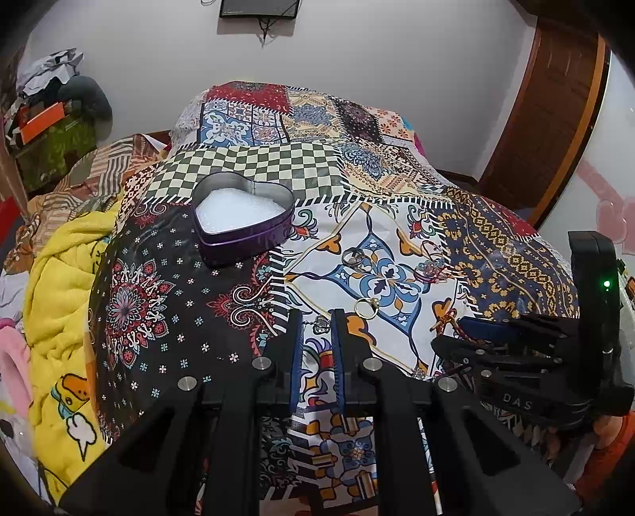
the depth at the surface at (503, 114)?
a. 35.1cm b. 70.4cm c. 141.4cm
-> c. 141.4cm
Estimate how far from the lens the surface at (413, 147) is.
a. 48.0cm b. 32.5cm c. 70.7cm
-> c. 70.7cm
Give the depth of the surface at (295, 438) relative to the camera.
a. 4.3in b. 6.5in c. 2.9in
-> a. 4.3in
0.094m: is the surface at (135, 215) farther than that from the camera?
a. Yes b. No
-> a. Yes
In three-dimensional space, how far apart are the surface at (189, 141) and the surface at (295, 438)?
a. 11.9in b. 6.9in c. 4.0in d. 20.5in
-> d. 20.5in
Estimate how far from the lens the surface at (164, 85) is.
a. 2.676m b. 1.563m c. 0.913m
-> c. 0.913m
